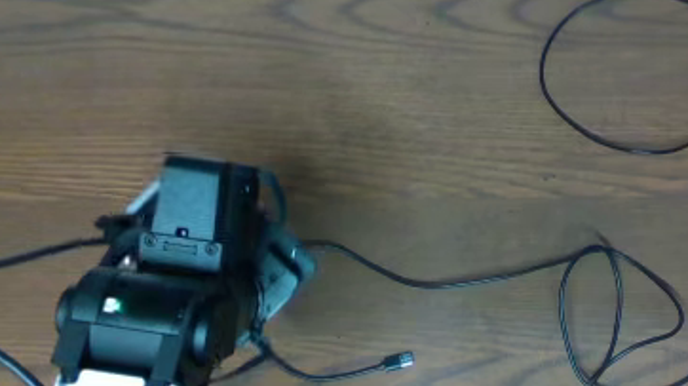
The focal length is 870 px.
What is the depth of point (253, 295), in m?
0.615
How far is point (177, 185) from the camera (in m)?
0.517
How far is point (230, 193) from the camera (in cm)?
53.7
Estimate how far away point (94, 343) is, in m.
0.457
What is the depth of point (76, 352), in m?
0.455
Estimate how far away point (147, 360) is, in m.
0.452
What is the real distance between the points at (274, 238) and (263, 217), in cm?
2.0
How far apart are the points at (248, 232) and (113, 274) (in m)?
0.098
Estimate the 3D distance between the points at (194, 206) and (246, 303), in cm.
9.1
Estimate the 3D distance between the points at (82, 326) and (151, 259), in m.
0.071
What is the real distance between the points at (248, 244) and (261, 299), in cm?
9.8
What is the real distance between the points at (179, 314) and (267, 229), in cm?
21.4
